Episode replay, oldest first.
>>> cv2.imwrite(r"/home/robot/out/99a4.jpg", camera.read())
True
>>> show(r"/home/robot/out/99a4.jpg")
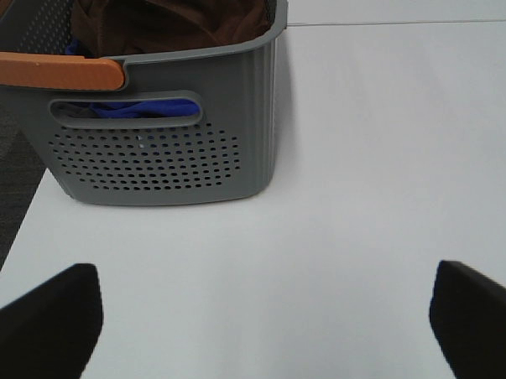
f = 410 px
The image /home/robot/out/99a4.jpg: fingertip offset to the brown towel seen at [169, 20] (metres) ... 0.108 left; 0.077 up; 0.423 forward
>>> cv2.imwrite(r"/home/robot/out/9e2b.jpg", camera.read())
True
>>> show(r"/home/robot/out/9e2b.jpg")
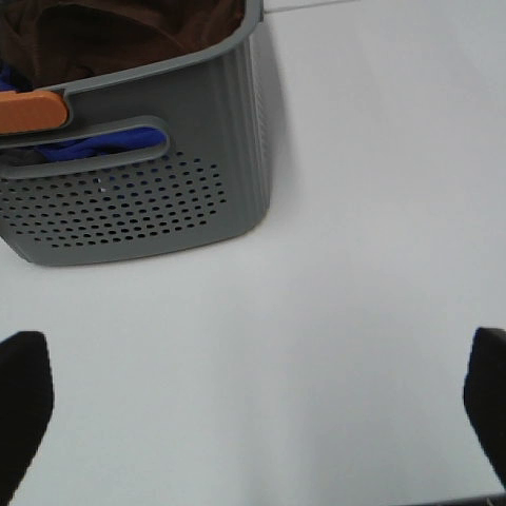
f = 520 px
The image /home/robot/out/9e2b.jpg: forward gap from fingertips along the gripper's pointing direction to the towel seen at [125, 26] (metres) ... 0.423
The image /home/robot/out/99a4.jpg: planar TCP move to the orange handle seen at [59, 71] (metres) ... 0.145 left; 0.042 up
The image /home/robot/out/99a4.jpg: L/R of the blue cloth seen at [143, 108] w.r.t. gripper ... left
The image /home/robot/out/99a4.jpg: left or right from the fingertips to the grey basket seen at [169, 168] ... left
